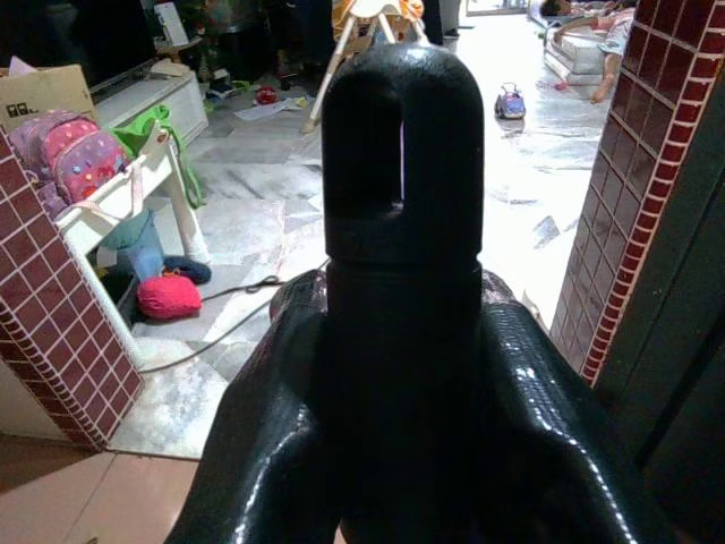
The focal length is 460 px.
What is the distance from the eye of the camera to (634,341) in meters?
0.61

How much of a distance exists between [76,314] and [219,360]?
347mm

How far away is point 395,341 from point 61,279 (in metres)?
0.96

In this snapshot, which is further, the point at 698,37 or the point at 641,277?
the point at 641,277

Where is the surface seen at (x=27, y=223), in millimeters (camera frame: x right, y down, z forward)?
(-560, -72, 767)

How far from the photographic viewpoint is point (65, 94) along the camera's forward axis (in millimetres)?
1075

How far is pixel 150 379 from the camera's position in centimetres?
109.9

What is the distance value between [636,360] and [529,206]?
3.298 feet

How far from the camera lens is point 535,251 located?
136.6cm

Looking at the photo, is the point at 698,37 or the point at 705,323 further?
the point at 705,323

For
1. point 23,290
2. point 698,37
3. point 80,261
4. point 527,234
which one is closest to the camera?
point 698,37

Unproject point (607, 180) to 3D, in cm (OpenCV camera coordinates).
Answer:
(32.0, -11.3, 60.2)

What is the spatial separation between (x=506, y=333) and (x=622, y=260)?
1.848ft

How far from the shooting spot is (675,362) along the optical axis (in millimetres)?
615

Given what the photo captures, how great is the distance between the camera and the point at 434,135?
60mm

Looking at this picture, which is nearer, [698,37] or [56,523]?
[698,37]

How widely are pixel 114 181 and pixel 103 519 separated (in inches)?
27.09

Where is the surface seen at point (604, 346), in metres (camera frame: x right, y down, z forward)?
(0.330, 0.108, 0.629)

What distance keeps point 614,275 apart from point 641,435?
317 millimetres

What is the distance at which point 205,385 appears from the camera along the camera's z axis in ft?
3.51

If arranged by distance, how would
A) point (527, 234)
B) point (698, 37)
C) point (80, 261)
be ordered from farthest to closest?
1. point (527, 234)
2. point (80, 261)
3. point (698, 37)

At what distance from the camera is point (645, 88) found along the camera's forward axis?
1.654 feet

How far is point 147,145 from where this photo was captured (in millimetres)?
1122
